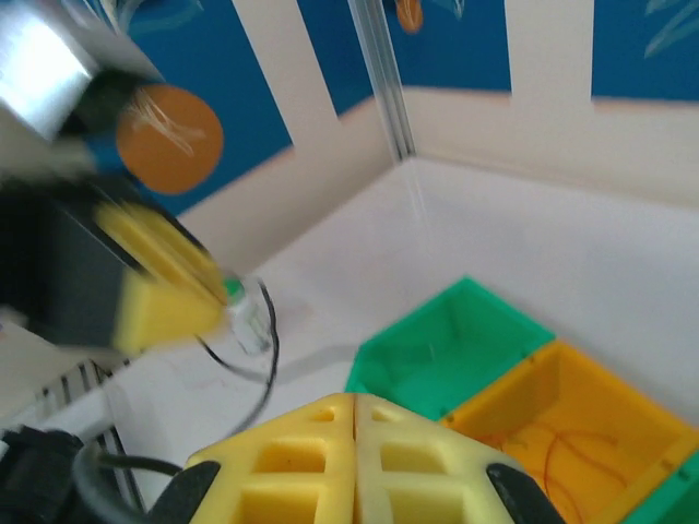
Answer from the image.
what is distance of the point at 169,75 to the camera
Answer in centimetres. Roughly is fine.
Roughly 63 cm.

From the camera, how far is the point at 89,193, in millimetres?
Looks like 180 mm.

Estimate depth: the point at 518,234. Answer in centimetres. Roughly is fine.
The camera is 61 cm from the point at 518,234.

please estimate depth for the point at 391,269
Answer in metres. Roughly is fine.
Around 0.64 m.

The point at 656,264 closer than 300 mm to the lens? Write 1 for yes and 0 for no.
0

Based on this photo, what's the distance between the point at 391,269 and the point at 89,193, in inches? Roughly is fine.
Approximately 19 in.

